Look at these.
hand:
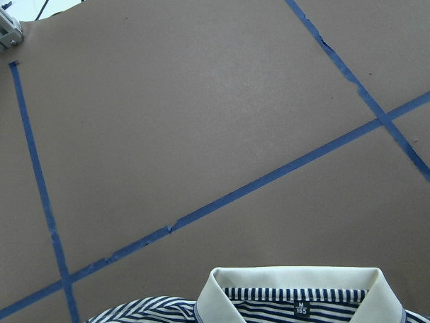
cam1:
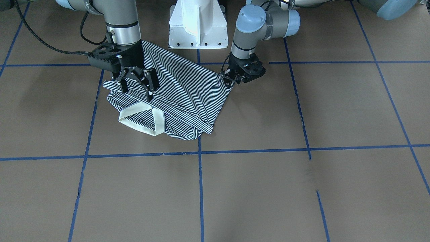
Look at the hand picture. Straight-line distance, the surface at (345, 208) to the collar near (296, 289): 96 mm.
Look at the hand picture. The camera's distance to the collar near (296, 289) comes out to 311 mm.
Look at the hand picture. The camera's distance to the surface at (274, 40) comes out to 431 mm.
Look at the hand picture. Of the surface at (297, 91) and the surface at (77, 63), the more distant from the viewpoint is the surface at (77, 63).
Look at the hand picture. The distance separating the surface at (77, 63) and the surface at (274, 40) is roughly 282 mm.
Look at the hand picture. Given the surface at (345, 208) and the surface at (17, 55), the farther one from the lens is the surface at (17, 55).
